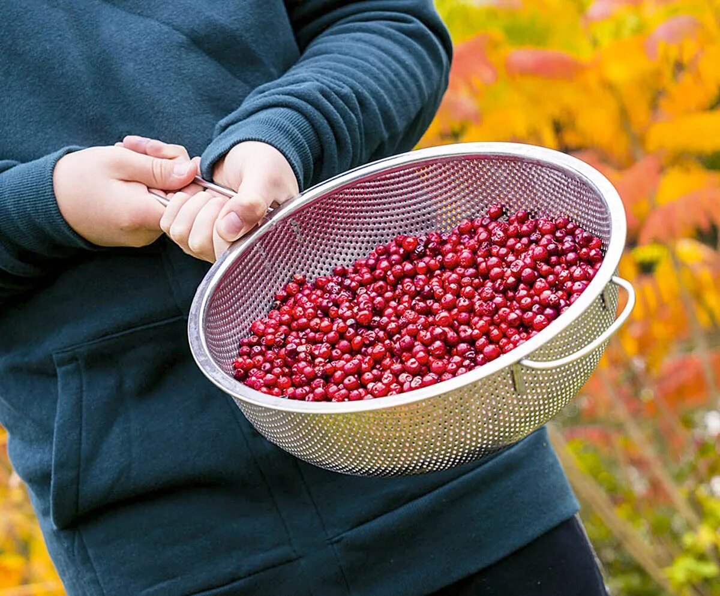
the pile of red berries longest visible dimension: 22.9 centimeters
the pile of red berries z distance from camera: 79.6 centimeters
